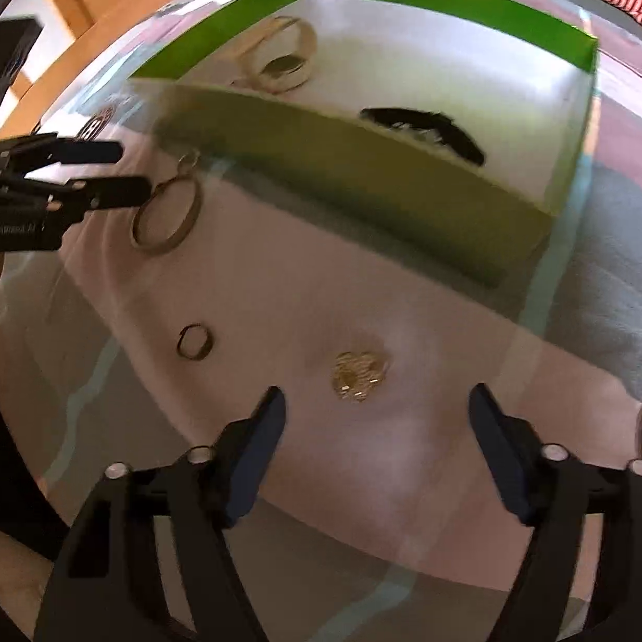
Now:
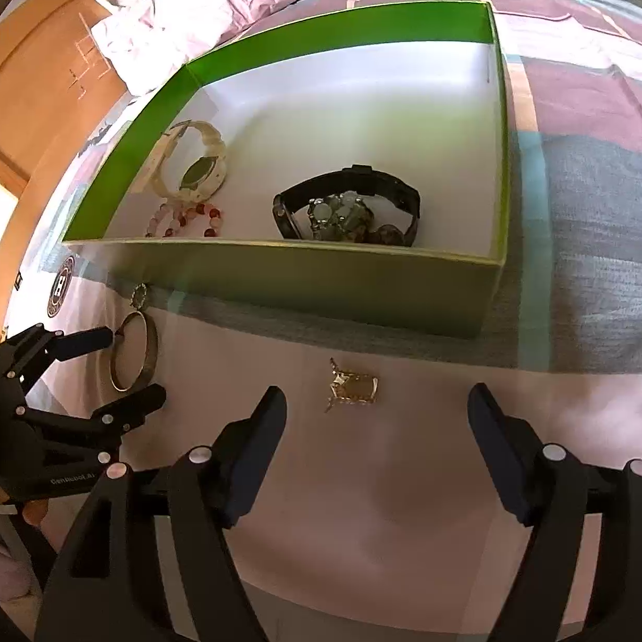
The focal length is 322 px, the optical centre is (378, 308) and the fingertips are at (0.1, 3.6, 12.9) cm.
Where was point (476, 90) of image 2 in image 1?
[553, 101]
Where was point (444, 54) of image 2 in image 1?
[538, 60]
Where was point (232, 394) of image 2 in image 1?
[261, 273]
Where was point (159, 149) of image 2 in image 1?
[259, 30]
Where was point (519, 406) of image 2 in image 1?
[510, 354]
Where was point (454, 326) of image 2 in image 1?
[480, 271]
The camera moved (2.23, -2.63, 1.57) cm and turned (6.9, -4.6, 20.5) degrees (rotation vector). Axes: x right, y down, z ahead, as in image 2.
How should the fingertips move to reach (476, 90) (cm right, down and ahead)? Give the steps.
Match in image 1: (553, 101)
Lens distortion: too large to triangulate
Depth by eye ≈ 18.9 cm
Right of the camera ≈ 7.2 cm
Down from the camera ≈ -16.0 cm
From the fingertips = (right, down, depth) - fingertips = (7.2, -16.0, 18.9) - (0.1, 3.6, 12.9) = (7.1, -19.6, 6.0) cm
Between the fingers? no
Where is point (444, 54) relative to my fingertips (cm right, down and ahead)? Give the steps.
Match in image 1: (538, 60)
Lens distortion: too large to triangulate
Depth by eye ≈ 17.5 cm
Right of the camera ≈ 4.8 cm
Down from the camera ≈ -18.3 cm
From the fingertips = (right, down, depth) - fingertips = (4.8, -18.3, 17.5) - (0.1, 3.6, 12.9) = (4.7, -21.9, 4.6) cm
Between the fingers? no
